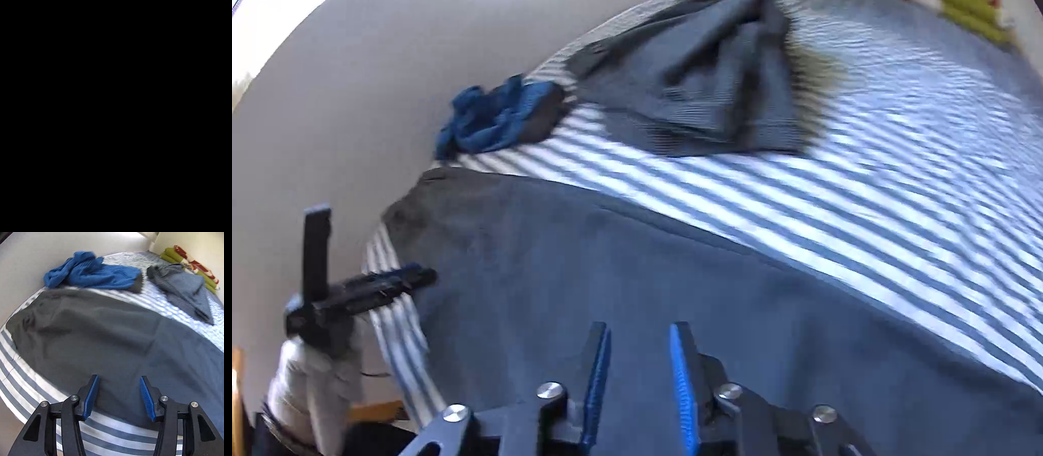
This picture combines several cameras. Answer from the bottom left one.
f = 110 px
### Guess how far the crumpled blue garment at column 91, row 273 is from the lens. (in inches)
11.5 in

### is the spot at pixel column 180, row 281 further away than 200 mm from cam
yes

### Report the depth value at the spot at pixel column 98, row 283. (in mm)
287 mm

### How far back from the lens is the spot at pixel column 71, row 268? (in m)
0.252 m

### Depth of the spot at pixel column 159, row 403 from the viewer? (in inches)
2.8 in

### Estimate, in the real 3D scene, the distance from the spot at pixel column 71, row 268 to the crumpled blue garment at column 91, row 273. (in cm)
7.1 cm

